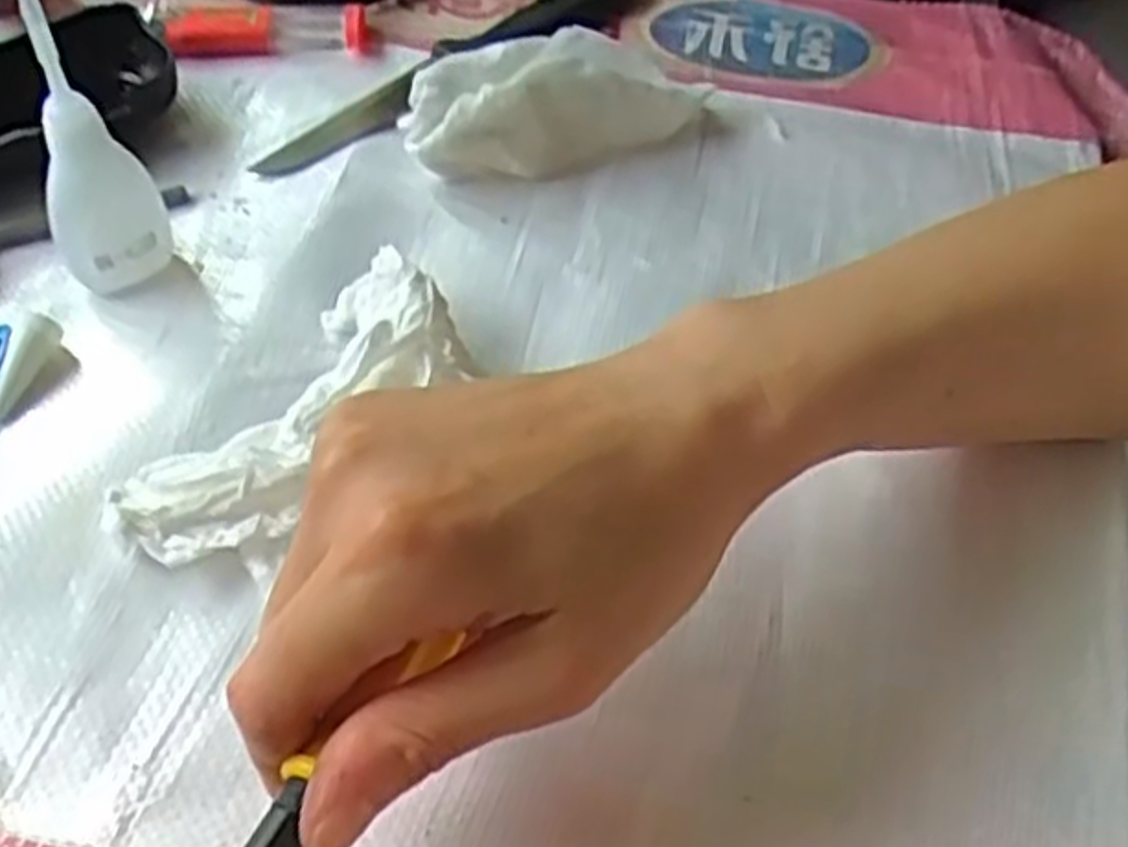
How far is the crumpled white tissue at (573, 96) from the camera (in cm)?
42.2
